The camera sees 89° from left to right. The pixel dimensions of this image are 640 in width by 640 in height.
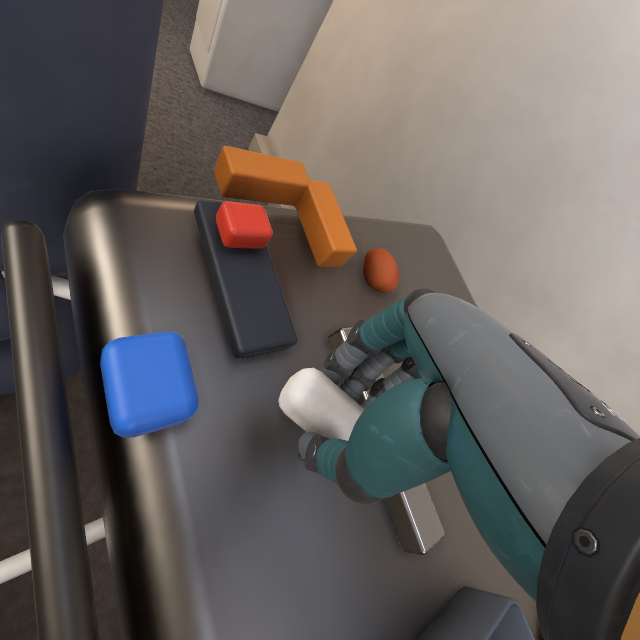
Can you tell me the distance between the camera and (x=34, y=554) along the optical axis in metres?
0.147

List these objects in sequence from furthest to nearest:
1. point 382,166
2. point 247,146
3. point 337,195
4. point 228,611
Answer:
point 247,146 > point 337,195 > point 382,166 > point 228,611

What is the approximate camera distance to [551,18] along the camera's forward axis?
0.843 m

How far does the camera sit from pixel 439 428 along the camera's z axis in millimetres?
89

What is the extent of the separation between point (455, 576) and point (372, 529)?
0.303 feet

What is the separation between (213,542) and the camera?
0.189m

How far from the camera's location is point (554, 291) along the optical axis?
2.967 ft

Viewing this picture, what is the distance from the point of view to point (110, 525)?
193 millimetres

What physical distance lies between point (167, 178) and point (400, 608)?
1.839 meters

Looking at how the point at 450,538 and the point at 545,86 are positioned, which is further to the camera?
the point at 545,86

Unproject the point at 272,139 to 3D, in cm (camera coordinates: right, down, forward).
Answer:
(-28.3, -107.5, 193.0)

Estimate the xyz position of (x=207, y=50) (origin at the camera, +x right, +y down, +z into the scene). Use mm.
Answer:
(-644, -1542, 1853)

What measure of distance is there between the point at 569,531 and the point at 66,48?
1.074 ft

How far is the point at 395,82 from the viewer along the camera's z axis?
48.35 inches

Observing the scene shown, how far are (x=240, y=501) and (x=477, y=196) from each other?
1.125 metres

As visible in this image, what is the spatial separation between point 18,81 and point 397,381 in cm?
30.4

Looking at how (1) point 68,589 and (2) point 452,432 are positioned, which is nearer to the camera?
(2) point 452,432

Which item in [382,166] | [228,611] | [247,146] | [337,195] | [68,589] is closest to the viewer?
[68,589]

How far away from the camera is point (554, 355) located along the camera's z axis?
92.2cm

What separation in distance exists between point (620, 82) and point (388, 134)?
27.59 inches

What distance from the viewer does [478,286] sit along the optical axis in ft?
3.506

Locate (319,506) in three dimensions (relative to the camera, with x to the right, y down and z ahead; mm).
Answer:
(0, 133, 231)

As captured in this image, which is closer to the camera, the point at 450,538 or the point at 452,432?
the point at 452,432
